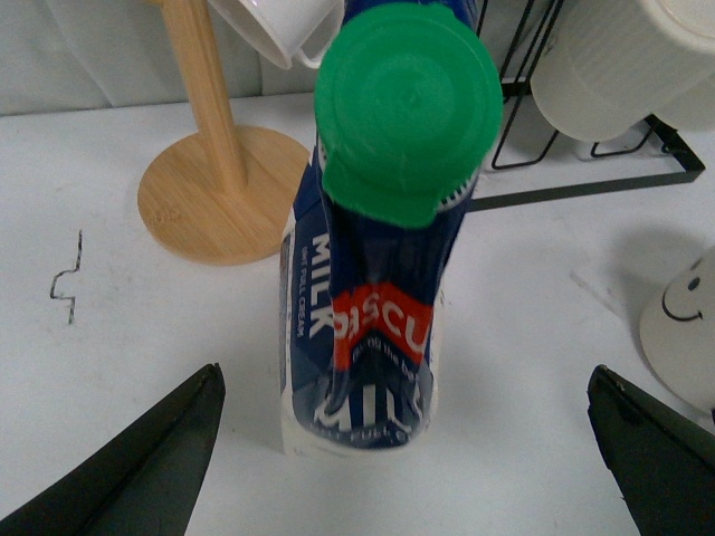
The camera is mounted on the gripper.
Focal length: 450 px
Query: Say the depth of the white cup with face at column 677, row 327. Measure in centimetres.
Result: It's 24.3 cm away.
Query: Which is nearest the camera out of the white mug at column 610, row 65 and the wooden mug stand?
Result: Closer: the white mug
